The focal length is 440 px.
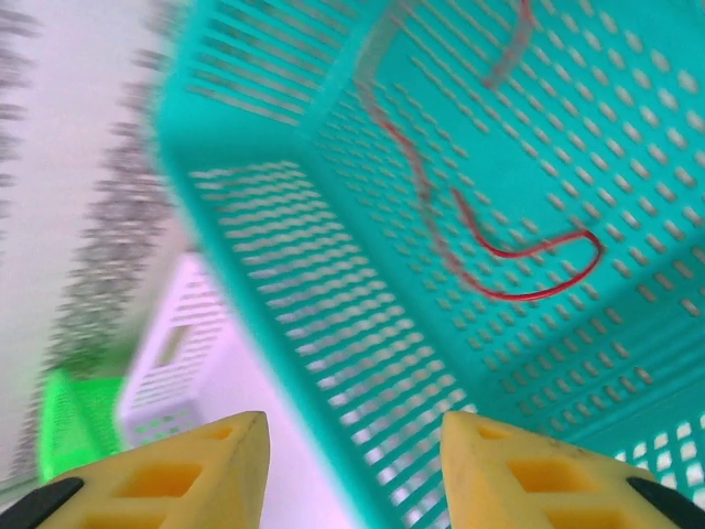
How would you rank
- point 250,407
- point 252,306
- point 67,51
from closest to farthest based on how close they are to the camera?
point 252,306 < point 67,51 < point 250,407

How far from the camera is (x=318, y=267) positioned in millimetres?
272

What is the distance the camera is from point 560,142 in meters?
0.219

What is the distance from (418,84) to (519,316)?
152 mm

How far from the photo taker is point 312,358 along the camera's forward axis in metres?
0.231

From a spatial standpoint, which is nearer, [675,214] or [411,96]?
[675,214]

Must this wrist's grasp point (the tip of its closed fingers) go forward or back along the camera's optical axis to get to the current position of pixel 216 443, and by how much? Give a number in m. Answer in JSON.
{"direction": "back", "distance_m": 0.017}

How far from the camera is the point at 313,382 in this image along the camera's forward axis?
222mm

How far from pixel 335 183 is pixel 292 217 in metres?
0.047

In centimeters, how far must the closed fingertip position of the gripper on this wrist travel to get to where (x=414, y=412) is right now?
15.3

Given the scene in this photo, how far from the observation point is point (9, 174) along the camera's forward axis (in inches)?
11.87

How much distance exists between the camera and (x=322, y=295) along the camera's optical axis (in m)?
0.260

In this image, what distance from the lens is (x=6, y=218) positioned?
0.329 meters

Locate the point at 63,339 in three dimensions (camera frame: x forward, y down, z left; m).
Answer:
(0.502, 0.083, 0.339)

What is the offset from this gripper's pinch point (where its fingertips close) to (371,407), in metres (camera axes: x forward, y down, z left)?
(0.134, 0.037, -0.009)

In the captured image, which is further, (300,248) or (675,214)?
(300,248)

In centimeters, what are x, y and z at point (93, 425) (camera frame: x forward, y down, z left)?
(47.0, 17.2, 28.5)

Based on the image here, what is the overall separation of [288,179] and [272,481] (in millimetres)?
291

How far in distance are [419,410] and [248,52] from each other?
23.9 cm

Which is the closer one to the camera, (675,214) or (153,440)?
(675,214)

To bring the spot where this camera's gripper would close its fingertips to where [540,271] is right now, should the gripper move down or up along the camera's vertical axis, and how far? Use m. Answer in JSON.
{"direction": "up", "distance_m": 0.034}

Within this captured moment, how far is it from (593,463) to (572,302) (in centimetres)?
17.5

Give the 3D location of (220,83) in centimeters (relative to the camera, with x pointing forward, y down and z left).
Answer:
(27.6, -11.9, 8.5)

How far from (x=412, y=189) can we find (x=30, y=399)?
1.951 ft

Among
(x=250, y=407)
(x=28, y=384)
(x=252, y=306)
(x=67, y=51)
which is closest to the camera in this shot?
(x=252, y=306)

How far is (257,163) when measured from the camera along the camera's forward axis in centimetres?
30.4

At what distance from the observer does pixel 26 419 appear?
60.9 cm
